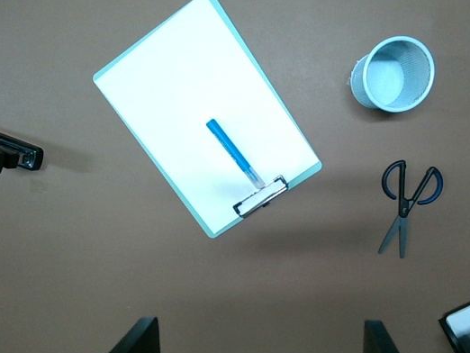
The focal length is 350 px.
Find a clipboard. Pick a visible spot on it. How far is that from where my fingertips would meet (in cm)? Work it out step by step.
Where the fingertips would meet: pixel (264, 329), depth ~ 16.4 cm
Clipboard: pixel (177, 93), depth ~ 52.7 cm
Forward = object depth - fingertip depth = 52.7 - 16.4 = 36.3 cm
Right of the fingertips ~ -15.6 cm
Down from the fingertips ~ -22.6 cm
Straight-line distance = sqrt(forward**2 + right**2 + down**2) = sqrt(36.3**2 + (-15.6)**2 + (-22.6)**2) = 45.5 cm
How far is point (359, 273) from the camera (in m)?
0.59
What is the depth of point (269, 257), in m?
0.59
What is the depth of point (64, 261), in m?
0.59
